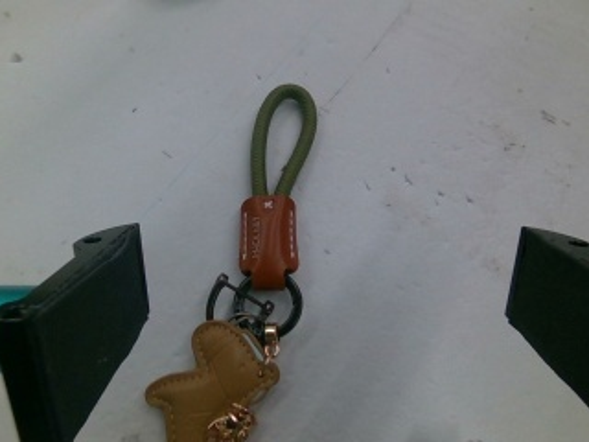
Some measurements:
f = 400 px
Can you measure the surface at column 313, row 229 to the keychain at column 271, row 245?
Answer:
2.6cm
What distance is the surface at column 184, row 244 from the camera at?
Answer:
17.1cm
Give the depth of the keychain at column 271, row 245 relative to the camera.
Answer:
16.0cm
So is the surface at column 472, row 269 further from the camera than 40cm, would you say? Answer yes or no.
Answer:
no
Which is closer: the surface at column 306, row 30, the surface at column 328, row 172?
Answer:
the surface at column 328, row 172
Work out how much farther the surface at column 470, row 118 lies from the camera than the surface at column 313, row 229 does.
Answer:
3.2cm
